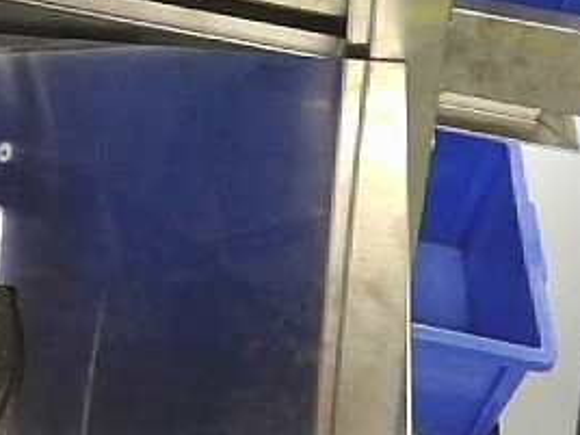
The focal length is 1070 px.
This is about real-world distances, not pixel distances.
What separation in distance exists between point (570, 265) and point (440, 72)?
3.292ft

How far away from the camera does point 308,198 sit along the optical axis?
0.588m

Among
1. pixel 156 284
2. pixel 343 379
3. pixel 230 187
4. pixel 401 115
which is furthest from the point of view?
pixel 401 115

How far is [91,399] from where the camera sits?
47.7cm

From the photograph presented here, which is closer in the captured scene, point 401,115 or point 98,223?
point 98,223

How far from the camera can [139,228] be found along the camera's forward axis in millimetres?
563

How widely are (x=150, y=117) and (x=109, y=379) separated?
0.651ft

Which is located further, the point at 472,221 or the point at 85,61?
the point at 472,221

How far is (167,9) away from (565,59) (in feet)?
0.904

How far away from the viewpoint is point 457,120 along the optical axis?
2.590 ft

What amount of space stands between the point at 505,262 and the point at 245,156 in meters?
0.697

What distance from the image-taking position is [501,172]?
4.363 feet

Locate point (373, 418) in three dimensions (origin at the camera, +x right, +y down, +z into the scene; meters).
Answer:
(0.037, 0.088, 0.478)

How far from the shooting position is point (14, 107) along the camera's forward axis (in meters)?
0.633

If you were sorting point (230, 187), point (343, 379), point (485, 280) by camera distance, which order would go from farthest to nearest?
point (485, 280) > point (230, 187) > point (343, 379)

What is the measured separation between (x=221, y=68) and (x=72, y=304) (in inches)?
8.47

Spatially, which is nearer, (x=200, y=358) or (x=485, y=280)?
(x=200, y=358)

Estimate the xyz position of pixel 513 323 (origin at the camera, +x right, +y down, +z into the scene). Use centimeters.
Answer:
(24.3, 11.5, 117.8)

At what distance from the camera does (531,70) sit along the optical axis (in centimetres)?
74.9

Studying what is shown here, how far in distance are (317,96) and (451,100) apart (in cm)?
17.3

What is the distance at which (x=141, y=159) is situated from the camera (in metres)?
0.605

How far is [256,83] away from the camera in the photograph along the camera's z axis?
26.14 inches

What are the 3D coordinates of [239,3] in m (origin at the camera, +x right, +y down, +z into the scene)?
(-0.035, -0.148, 0.732)
